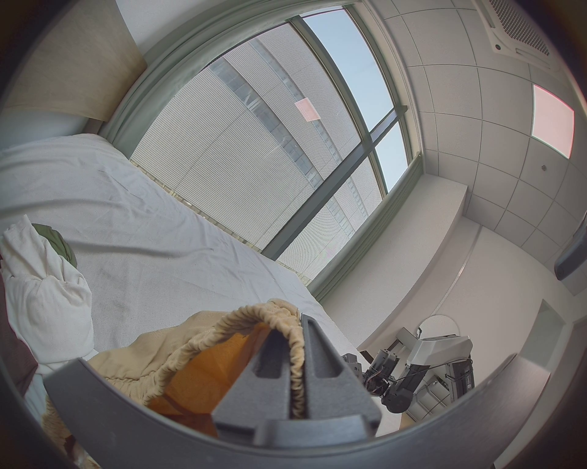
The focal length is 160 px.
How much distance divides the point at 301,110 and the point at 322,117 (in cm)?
22.6

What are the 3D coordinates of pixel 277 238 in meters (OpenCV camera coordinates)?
(-0.154, 0.034, 1.515)

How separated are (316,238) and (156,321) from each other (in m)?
1.572

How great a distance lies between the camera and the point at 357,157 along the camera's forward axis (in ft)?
4.831

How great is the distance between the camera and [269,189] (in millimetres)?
1307

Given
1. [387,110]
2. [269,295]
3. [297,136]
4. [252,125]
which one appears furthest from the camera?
[387,110]

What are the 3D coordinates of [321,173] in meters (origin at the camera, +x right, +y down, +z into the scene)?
(0.279, -0.610, 1.489)

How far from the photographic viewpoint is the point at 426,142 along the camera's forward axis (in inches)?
63.73

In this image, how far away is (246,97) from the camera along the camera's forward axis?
87.6 cm

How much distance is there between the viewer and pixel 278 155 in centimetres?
121.0

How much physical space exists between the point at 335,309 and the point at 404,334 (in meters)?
0.989

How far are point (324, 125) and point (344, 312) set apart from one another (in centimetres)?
209.1

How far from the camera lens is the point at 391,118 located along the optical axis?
1486 millimetres

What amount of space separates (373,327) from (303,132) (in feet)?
7.072

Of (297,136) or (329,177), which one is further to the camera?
(329,177)

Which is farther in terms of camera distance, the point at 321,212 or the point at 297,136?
the point at 321,212

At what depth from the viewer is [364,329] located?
5.232ft

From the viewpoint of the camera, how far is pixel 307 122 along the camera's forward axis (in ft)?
3.882

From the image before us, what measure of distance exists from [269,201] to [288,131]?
0.609 m

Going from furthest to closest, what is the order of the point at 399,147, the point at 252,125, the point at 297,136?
the point at 399,147 → the point at 297,136 → the point at 252,125

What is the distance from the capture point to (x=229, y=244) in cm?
93.7

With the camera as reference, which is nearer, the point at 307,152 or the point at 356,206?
the point at 307,152

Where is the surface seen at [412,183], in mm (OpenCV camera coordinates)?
(1851, -808, 2029)
